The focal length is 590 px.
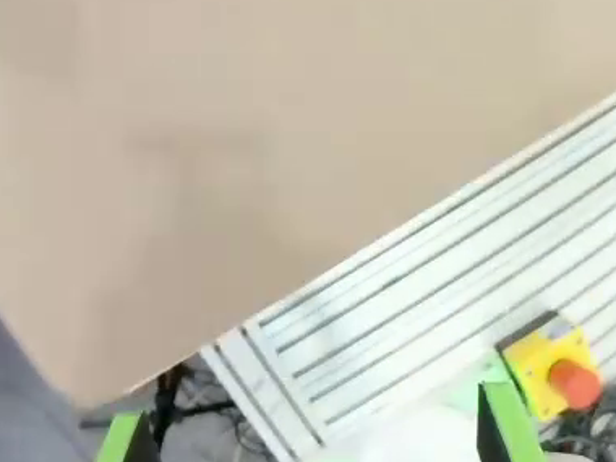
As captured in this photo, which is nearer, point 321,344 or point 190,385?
point 321,344

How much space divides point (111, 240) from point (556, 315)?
0.43 metres

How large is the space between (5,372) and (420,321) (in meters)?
1.16

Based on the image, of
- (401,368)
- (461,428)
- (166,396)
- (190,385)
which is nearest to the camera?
(461,428)

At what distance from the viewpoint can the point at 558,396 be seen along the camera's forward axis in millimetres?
497

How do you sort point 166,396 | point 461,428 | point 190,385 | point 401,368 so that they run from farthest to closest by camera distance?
point 190,385
point 166,396
point 401,368
point 461,428

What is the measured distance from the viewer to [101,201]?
36.3 cm

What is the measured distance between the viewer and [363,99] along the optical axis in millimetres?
373

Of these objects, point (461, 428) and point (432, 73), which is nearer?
point (432, 73)

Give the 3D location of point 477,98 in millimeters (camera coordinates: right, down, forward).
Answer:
(114, -90, 381)

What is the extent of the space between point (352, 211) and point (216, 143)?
0.322ft

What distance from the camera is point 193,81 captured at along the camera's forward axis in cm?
35.9

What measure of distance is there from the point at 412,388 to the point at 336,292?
0.413ft

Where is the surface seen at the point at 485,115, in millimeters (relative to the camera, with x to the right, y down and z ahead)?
(120, -78, 383)

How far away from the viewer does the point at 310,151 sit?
1.226 feet

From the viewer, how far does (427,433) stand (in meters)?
0.51

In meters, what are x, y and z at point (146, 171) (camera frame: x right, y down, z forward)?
(-0.102, -0.038, 0.364)

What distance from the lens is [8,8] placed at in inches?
13.22

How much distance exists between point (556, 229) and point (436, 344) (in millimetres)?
166

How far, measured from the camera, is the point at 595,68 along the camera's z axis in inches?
15.23

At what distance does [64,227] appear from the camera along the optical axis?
1.190 feet

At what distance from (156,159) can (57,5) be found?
0.12 m

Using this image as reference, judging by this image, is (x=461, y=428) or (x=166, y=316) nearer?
(x=166, y=316)
